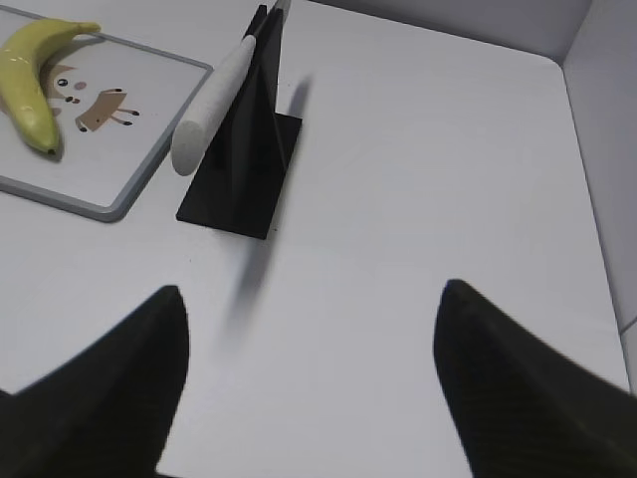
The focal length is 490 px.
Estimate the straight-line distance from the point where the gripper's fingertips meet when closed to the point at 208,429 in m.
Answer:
0.239

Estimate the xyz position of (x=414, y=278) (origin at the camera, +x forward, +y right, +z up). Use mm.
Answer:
(414, 80, -49)

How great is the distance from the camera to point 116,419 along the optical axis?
0.080m

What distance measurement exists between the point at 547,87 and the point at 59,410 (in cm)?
65.9

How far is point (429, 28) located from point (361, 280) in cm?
43.1

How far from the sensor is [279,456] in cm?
31.7

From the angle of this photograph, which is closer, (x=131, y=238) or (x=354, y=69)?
(x=131, y=238)

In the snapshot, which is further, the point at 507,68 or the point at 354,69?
the point at 507,68

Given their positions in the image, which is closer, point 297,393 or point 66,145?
point 297,393

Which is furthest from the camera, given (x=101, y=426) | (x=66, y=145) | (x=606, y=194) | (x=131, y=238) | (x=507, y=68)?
(x=507, y=68)

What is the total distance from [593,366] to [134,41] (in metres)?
0.547

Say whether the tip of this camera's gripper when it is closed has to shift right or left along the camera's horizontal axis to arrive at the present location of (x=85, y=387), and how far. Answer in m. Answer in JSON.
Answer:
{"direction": "left", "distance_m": 0.035}

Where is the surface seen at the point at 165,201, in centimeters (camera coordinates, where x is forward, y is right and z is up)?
(42.5, -13.5, 1.7)

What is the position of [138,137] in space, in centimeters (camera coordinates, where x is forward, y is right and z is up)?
(45.5, -16.9, 7.7)

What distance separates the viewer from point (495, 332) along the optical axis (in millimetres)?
93

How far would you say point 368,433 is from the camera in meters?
0.333

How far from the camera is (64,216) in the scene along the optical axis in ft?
1.315

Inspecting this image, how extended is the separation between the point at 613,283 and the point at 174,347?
441mm

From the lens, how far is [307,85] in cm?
54.9

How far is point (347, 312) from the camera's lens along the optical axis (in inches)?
15.20

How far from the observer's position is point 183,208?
418 millimetres

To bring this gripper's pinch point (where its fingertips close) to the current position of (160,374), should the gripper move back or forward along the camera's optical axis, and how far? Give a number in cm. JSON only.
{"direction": "back", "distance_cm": 2.1}

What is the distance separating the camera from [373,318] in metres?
0.386

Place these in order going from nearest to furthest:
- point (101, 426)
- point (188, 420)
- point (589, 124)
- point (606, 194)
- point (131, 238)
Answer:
point (101, 426), point (188, 420), point (131, 238), point (606, 194), point (589, 124)

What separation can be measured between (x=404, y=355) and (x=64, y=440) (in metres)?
0.330

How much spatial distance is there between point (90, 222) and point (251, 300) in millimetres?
149

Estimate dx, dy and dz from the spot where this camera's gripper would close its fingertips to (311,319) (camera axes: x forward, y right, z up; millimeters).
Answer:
(257, -6, -51)
